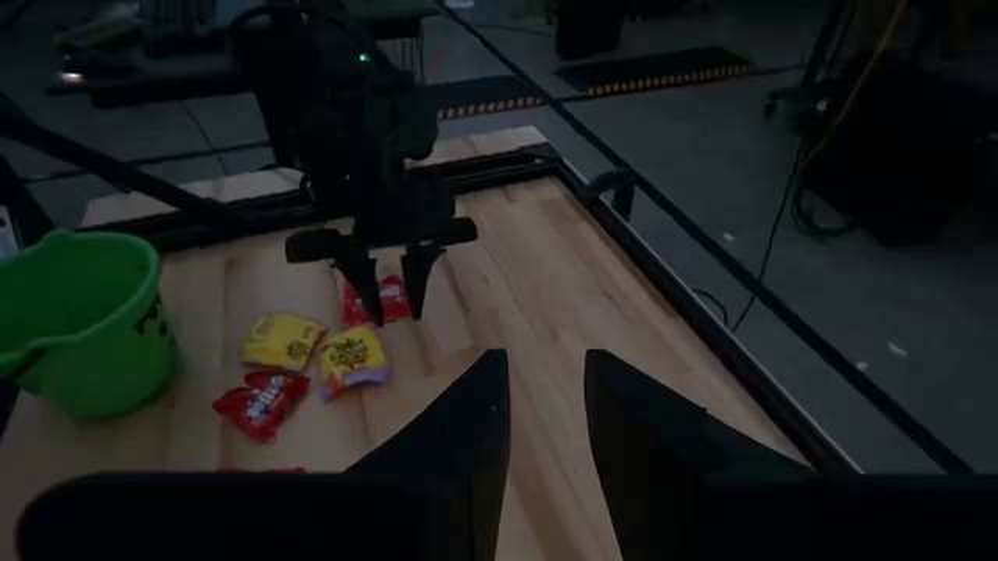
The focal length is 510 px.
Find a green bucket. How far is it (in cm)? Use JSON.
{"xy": [88, 348], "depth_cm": 42.1}
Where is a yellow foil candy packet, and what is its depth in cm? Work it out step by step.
Pixel: (351, 352)
Endpoints: (321, 370), (382, 351)
Size in pixels = sqrt((382 - 321)^2 + (370 - 351)^2) = 64 px
Real size: about 6.6 cm
Distance from the camera = focal length * real size / size in pixels = 510 * 6.6 / 64 = 52.6 cm
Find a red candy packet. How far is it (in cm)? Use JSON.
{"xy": [258, 405], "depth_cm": 49.8}
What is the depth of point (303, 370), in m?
0.55
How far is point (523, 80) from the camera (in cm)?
321.9
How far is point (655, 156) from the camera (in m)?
2.67
